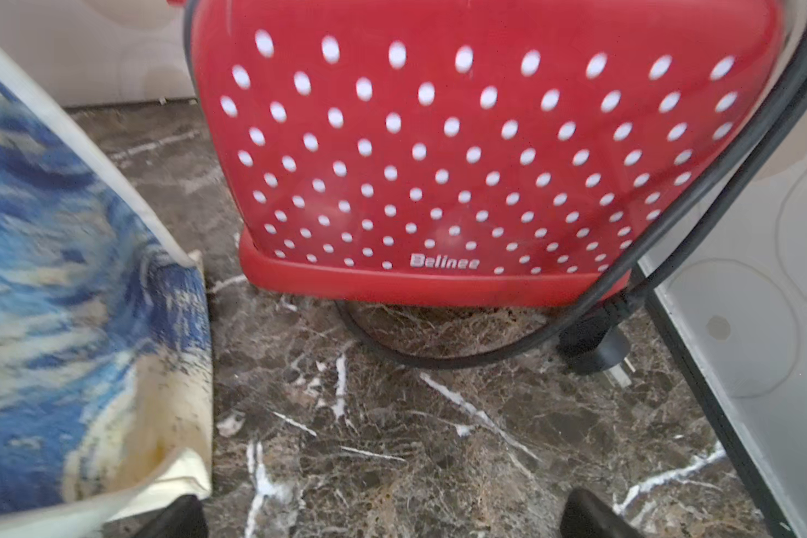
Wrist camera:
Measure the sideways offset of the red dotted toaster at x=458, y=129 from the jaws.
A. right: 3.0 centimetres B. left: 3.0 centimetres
A. right: 3.0 centimetres
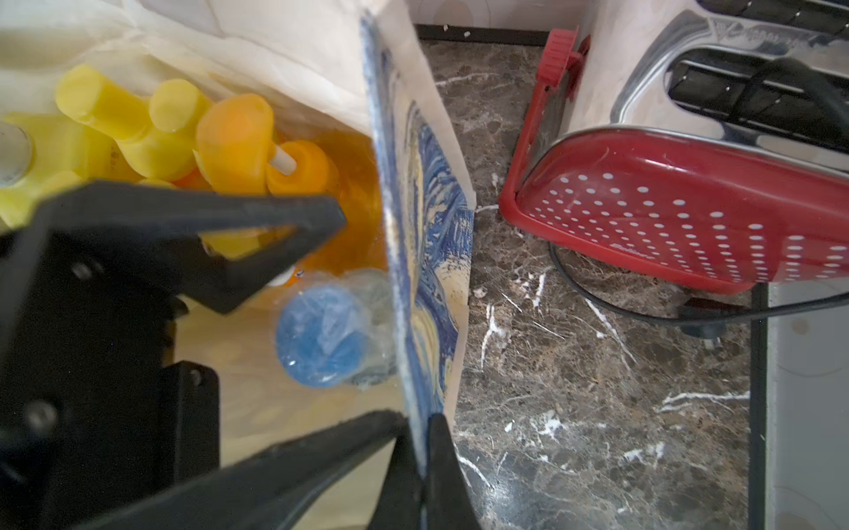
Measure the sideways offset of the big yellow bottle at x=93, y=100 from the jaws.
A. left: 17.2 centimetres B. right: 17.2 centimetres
A. left: 17.2 centimetres
